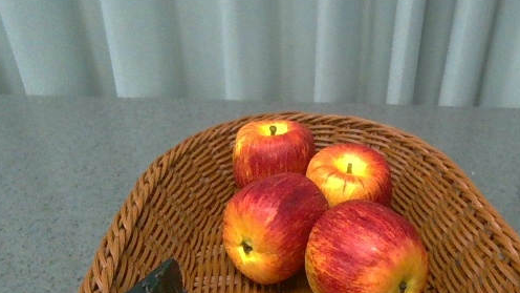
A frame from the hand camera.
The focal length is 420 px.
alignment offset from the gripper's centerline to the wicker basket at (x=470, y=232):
right 9.5 centimeters, down 10.0 centimeters
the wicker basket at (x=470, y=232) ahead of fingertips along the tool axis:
14.1 centimeters
